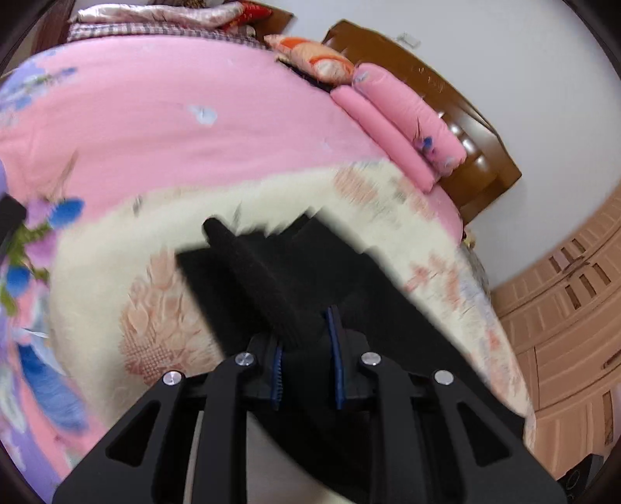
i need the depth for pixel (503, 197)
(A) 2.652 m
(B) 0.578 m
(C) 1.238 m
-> (C)
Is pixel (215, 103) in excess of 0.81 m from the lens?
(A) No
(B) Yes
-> (A)
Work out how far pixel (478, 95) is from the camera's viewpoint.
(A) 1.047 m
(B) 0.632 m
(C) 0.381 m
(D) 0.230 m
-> (A)
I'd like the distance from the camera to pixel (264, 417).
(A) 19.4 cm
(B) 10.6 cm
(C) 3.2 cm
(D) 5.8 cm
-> (B)
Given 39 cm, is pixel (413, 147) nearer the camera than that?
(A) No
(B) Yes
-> (A)
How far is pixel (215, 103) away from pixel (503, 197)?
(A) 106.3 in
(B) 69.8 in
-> (B)
